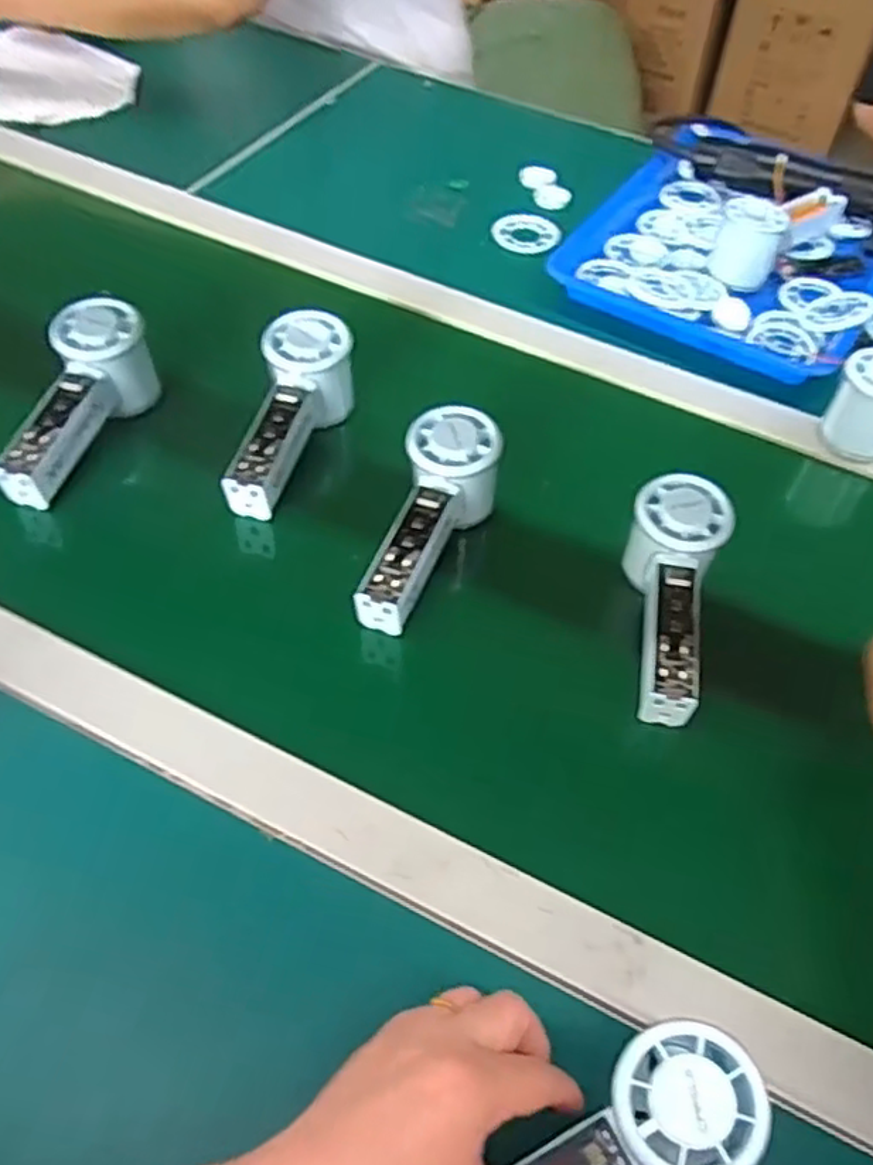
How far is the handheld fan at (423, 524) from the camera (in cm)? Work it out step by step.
Edge pixels: (470, 407), (396, 637)
Physical span ≈ 15.3 cm
Span in pixels = √((470 − 396)² + (637 − 407)²) = 242 px
Focal length ≈ 830 px
Depth = focal length × physical span ÷ span in pixels = 830 × 15.3 ÷ 242 = 52.5 cm
